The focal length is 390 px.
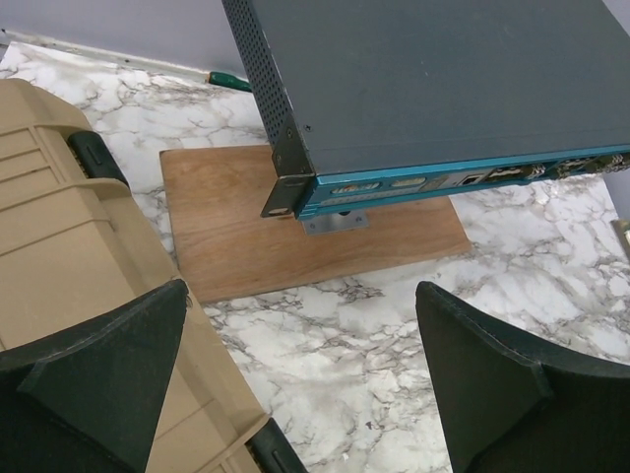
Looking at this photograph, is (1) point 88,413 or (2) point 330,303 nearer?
(1) point 88,413

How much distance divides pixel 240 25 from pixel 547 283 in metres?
0.634

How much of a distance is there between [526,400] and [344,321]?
449 mm

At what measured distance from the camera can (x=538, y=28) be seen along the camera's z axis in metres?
0.356

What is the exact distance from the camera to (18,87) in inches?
11.04

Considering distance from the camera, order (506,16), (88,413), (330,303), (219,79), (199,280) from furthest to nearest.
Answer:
(219,79)
(330,303)
(199,280)
(506,16)
(88,413)

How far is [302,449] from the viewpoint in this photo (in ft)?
1.426

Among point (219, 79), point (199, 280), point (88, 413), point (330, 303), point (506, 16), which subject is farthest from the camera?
point (219, 79)

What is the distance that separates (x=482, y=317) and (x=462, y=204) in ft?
1.994

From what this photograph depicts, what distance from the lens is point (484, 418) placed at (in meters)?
0.090

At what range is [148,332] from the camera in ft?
0.380

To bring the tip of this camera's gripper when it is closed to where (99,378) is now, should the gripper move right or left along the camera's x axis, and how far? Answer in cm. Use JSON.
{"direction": "left", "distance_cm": 4.5}

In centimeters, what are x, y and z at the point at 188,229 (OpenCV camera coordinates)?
(-16.5, -1.6, 49.0)

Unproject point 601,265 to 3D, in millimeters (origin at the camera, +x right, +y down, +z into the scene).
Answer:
(530, 45, 713)

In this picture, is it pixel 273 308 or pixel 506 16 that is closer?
pixel 506 16

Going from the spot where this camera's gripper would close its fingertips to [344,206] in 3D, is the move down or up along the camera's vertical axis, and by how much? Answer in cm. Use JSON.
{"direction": "up", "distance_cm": 4.0}

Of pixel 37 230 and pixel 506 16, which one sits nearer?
pixel 37 230

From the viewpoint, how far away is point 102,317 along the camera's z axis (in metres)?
0.105

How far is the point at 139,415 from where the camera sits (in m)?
0.110

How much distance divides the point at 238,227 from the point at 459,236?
1.150 feet

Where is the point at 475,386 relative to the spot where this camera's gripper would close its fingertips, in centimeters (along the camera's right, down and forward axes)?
(4.6, 1.7, -5.4)

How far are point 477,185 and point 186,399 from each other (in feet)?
0.824

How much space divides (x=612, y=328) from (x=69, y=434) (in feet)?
2.656

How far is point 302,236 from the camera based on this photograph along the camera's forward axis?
53.5 centimetres

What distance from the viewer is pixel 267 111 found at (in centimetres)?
24.1

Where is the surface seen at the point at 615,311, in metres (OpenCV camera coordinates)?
(0.525, 0.124, 0.673)

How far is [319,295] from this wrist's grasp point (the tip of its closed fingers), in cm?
37.5
